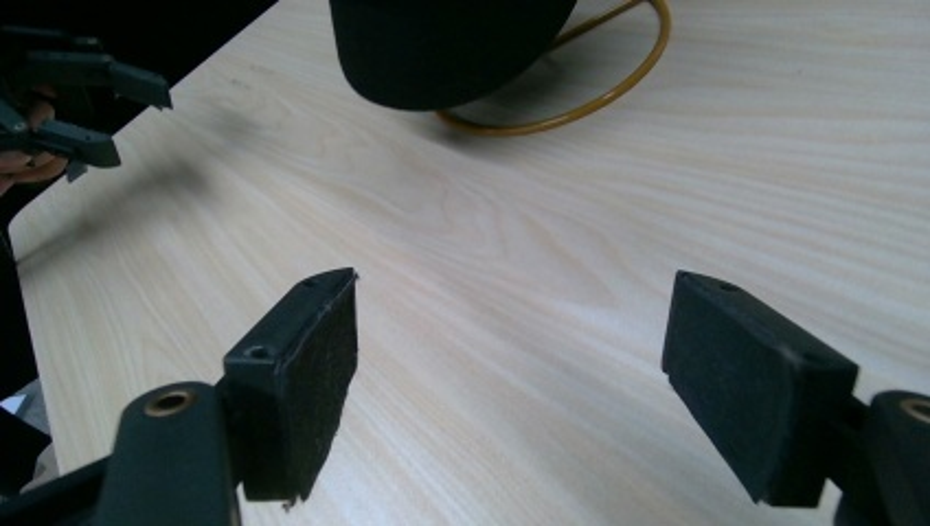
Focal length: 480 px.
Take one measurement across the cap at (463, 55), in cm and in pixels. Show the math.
True size ≈ 10.2 cm
Opposite edges: (338, 55), (540, 55)
Apparent size = 540 − 338 = 202 px
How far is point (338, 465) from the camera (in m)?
0.202
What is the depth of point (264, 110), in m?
0.428
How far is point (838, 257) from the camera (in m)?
0.173
